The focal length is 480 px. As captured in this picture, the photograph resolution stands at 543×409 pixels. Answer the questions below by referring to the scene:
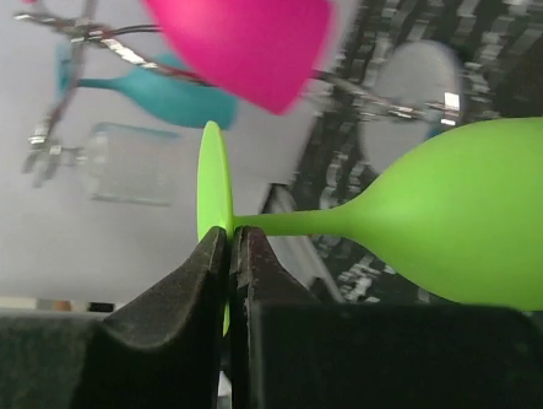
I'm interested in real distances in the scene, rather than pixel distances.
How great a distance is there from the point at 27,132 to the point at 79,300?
31.6 cm

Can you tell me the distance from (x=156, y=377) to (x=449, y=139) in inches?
6.51

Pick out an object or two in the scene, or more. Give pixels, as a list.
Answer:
- green wine glass [503,211]

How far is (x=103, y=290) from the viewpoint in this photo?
2.664 ft

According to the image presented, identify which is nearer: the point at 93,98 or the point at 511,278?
the point at 511,278

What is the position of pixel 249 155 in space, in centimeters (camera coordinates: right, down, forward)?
(-3.4, -7.6, 73.8)

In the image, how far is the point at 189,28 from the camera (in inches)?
10.70

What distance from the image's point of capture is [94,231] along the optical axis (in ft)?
2.431

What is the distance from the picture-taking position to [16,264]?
2.425 ft

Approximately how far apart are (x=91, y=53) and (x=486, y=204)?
553 mm

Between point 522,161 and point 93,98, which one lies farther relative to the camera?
point 93,98

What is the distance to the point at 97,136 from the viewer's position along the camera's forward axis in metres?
0.393

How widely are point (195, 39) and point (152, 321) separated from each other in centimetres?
23.1

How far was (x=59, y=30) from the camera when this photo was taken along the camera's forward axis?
343mm

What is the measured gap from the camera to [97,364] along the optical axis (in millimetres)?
36

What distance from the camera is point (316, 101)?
0.680 m

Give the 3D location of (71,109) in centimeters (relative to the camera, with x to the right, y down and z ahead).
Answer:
(-26.5, -12.5, 62.5)

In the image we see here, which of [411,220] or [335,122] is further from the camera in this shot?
[335,122]
